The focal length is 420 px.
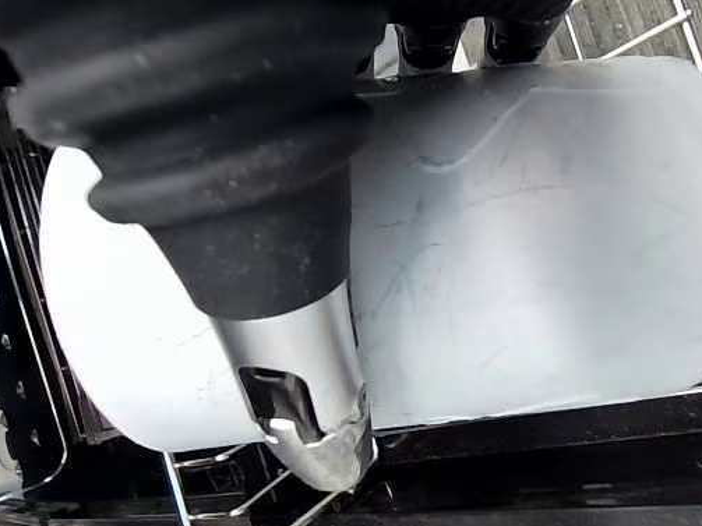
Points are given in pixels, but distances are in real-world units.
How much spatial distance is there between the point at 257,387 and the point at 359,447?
2.4 centimetres

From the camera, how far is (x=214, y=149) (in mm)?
53

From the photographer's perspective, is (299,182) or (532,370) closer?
(299,182)

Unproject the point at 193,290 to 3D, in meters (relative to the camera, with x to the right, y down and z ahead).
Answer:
(-0.024, 0.004, 0.066)

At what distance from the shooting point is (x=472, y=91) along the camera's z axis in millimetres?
84

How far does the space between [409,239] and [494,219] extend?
1.6 cm

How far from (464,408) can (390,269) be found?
0.033 metres

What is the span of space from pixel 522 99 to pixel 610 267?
0.035 meters

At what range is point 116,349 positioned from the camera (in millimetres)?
86

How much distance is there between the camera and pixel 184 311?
0.085 metres

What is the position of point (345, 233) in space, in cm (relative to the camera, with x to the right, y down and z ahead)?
(-0.1, -0.5, 6.8)

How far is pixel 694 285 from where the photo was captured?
7.9cm

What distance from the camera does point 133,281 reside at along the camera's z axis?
8.5 centimetres

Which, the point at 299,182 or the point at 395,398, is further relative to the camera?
the point at 395,398

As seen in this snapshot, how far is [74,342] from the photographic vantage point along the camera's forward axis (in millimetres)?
84

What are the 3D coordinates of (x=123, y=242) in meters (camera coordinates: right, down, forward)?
(-0.044, -0.004, 0.084)

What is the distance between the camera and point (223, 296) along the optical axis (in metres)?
0.064

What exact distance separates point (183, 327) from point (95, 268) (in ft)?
0.065

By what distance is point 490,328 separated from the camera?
0.260ft

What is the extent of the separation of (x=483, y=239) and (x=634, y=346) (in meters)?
0.037
